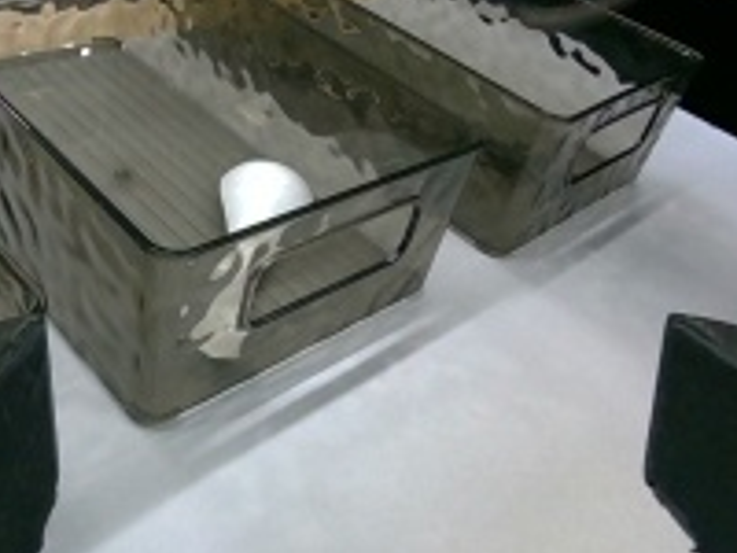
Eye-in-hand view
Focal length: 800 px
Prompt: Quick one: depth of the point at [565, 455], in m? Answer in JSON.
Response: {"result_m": 0.303}

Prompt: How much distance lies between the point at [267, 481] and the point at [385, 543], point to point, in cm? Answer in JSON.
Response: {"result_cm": 4.3}

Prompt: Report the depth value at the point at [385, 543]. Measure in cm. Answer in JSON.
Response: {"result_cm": 25.3}

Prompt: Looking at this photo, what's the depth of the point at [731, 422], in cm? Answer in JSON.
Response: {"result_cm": 8.5}

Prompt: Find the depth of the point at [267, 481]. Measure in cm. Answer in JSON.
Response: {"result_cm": 25.9}

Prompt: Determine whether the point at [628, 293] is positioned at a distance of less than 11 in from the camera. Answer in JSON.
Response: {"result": false}

